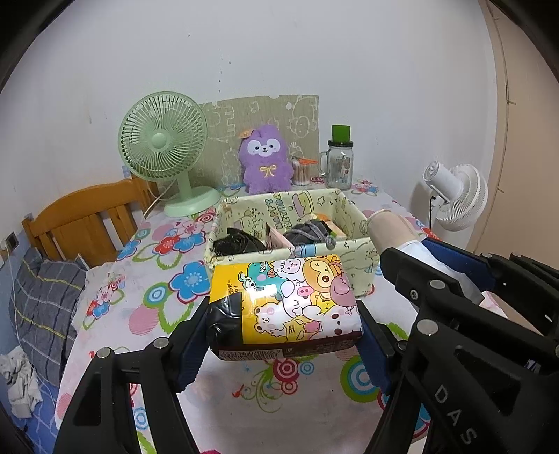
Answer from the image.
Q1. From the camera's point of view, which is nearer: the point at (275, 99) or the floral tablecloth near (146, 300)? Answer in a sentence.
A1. The floral tablecloth near (146, 300) is nearer.

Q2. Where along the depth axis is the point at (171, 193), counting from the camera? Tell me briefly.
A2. Roughly 65.4 centimeters.

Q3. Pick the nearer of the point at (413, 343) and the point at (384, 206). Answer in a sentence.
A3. The closer one is the point at (413, 343).

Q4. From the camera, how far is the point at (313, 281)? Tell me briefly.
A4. 10.6 centimeters.

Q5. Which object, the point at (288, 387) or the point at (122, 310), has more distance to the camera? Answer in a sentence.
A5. The point at (122, 310) is the more distant one.

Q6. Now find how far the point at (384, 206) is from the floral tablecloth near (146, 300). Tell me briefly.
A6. About 55.8 centimeters apart.

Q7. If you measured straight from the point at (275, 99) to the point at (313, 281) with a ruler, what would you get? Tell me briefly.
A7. Approximately 63.8 centimeters.

